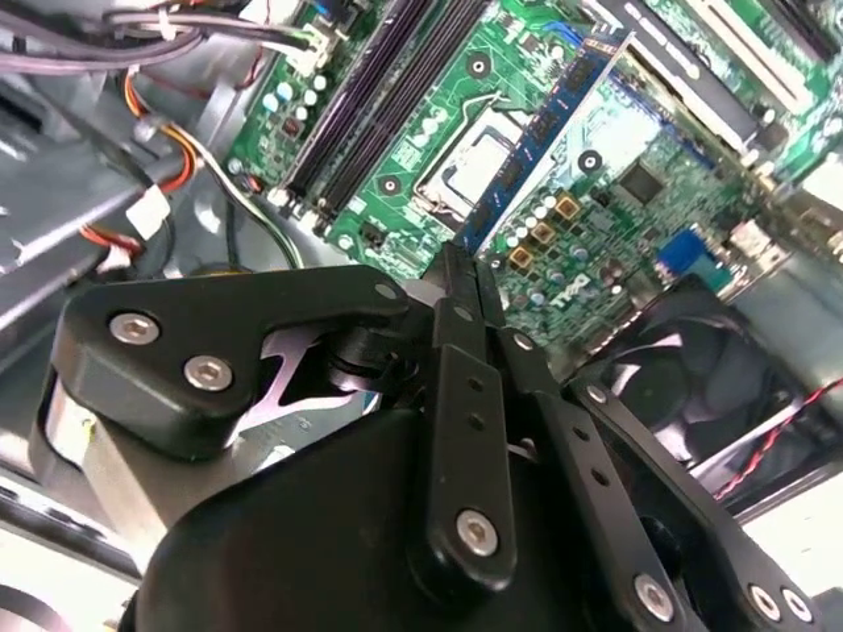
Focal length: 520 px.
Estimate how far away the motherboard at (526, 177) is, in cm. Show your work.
Physical size ≈ 28.9 cm
Endpoints: (253, 177), (804, 177)
Size in pixels = 804 - 253 = 551 px
Distance = focal length * physical size / size in pixels = 520 * 28.9 / 551 = 27.3 cm
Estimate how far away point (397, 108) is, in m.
0.26
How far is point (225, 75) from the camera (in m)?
0.27
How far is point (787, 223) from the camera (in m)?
0.23
